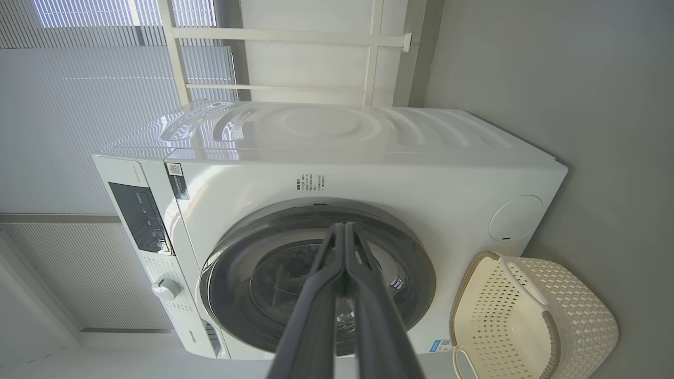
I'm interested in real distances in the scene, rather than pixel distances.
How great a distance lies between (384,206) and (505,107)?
1.443 ft

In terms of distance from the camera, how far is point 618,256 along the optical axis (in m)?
0.374

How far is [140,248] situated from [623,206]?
80.2cm

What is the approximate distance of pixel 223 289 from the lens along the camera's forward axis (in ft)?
1.576

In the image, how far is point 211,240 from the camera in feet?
1.468

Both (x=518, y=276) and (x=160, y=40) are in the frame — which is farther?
(x=160, y=40)

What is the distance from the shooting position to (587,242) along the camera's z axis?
0.423 metres

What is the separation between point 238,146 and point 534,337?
2.332 feet

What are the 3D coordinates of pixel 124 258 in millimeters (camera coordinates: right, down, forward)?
(-1278, 423, 1511)

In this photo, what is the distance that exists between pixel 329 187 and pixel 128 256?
1.695 meters

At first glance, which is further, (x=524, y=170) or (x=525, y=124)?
(x=525, y=124)

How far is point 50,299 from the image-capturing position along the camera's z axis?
160.7 cm

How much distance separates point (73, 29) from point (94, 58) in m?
0.120

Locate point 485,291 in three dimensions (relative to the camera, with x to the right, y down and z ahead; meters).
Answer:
(0.337, 0.234, 0.576)

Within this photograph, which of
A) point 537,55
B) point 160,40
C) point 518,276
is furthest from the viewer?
point 160,40

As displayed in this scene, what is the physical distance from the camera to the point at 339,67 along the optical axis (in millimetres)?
1107

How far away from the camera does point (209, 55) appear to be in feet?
3.429

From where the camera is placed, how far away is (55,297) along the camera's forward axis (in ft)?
5.341

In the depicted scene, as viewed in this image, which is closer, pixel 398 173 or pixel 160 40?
pixel 398 173

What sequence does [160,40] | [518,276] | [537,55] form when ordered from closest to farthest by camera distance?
[518,276] → [537,55] → [160,40]

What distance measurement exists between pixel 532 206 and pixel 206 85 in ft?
3.922

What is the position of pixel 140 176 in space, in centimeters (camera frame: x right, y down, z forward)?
(-29.2, -1.9, 37.8)

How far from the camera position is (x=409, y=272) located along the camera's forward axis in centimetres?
49.0
